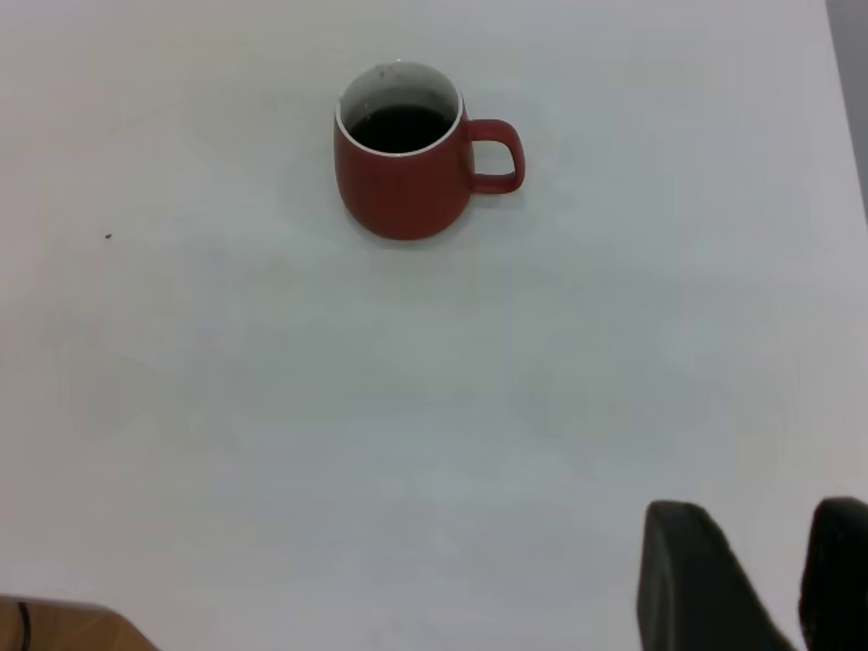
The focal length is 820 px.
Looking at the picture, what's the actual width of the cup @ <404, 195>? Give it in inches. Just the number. 3.9
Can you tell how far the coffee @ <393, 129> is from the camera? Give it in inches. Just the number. 22.0
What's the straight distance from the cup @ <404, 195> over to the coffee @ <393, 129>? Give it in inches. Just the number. 2.2
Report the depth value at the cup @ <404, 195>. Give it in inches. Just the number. 21.0
